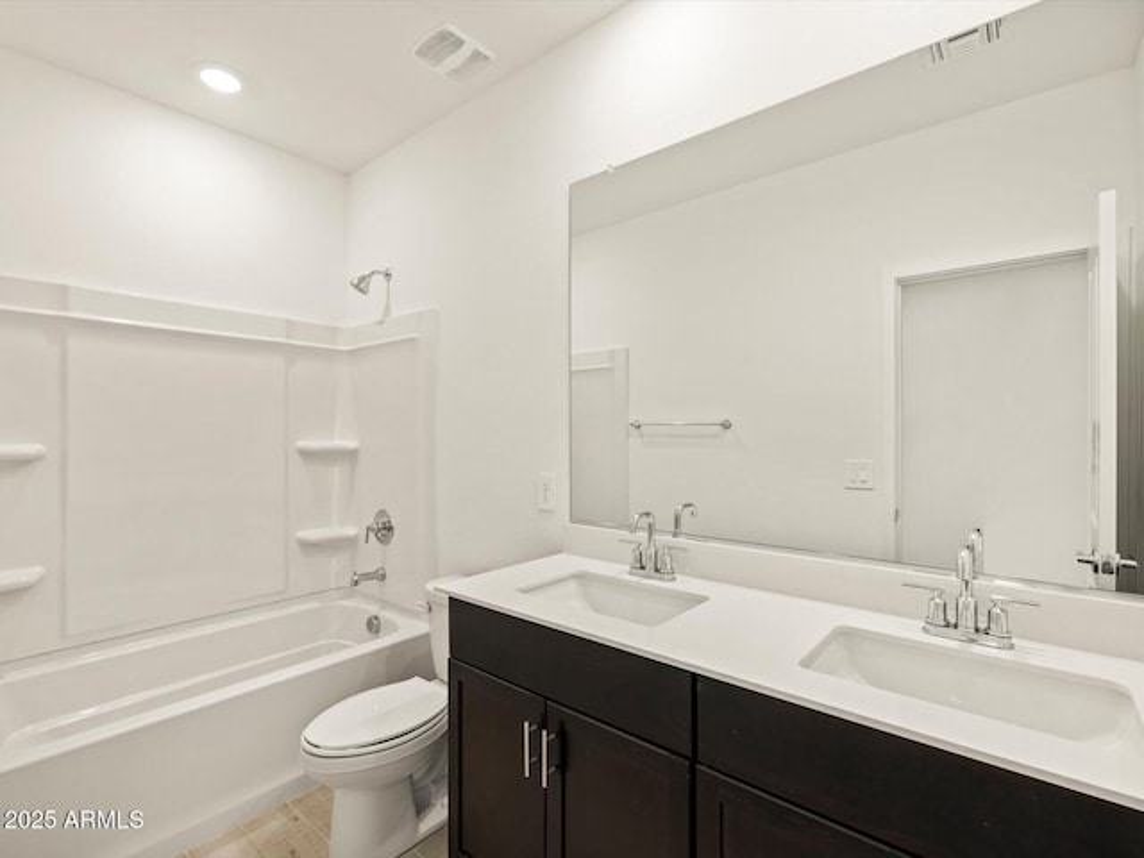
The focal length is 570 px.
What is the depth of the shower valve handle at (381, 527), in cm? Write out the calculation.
Edges: (382, 508), (382, 546)
Actual size ≈ 17.8 cm
Size in pixels = 546 - 508 = 38 px
Depth = focal length · actual size / size in pixels = 570 · 17.8 / 38 = 267.0 cm
